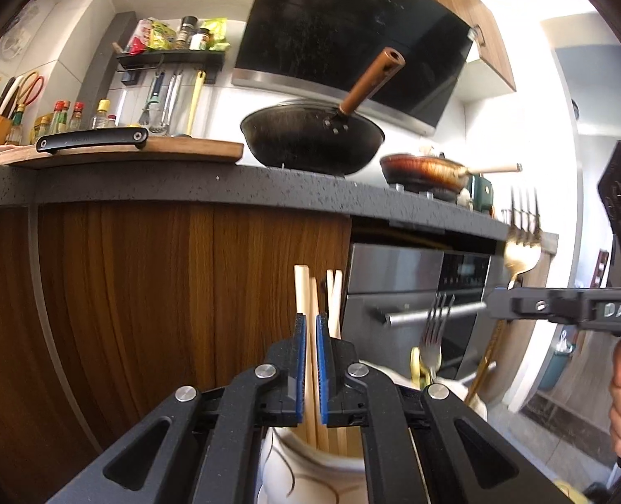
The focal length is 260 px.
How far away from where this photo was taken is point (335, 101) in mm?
838

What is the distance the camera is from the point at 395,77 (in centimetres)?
78.1

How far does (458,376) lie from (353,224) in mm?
537

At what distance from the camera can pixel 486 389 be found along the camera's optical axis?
0.665m

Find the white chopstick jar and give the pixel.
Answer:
(312, 481)

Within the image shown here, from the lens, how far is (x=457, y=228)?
1.298 feet

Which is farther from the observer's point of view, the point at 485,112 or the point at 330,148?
the point at 485,112

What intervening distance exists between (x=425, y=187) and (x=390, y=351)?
508mm

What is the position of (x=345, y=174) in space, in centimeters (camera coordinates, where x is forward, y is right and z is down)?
(59.6, 8.5, -19.0)

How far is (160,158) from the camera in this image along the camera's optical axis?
0.216 meters

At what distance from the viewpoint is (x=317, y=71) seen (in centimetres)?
73.3

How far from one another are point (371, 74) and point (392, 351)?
1.520ft

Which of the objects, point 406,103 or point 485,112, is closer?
point 406,103

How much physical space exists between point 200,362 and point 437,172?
2.408 ft

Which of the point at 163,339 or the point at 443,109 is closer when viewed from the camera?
the point at 163,339

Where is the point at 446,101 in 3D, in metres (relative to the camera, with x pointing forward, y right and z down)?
(0.867, 0.601, -0.676)

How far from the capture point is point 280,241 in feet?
1.050

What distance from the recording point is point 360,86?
33.4 centimetres
